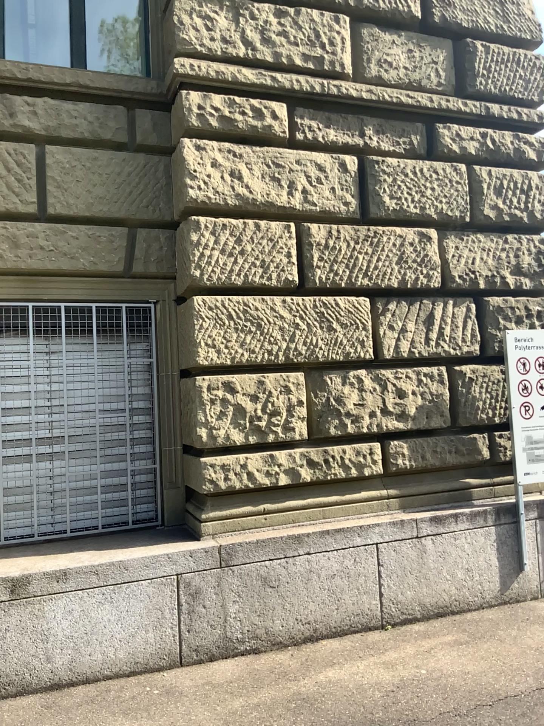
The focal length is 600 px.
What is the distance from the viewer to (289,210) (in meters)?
4.06

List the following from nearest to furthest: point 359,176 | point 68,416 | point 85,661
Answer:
point 85,661, point 68,416, point 359,176

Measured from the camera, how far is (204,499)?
3.77m

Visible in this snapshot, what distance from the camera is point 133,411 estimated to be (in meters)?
4.20

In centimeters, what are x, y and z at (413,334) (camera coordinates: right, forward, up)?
(102, 431, 15)

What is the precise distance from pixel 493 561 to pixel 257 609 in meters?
1.74

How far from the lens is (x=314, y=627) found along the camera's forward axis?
3.71m

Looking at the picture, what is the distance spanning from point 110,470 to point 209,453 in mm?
820

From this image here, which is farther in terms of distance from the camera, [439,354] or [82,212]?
[439,354]

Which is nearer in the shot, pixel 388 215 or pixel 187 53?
pixel 187 53

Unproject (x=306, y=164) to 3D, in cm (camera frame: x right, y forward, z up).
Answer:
(24, 416, 131)

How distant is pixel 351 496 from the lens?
4.02m

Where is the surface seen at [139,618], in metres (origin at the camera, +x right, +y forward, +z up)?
(-0.73, 3.35, -1.46)

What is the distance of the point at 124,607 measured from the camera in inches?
131

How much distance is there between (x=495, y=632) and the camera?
3.73m

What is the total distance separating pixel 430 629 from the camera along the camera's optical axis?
3801 mm

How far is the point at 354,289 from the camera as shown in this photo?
416cm

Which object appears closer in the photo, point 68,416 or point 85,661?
point 85,661

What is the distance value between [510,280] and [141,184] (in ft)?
9.25

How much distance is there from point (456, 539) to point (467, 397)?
3.32 ft

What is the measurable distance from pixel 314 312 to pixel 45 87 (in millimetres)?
2264

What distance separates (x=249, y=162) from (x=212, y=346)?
4.17 ft

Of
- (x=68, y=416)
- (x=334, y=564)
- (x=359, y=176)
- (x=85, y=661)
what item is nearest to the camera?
(x=85, y=661)
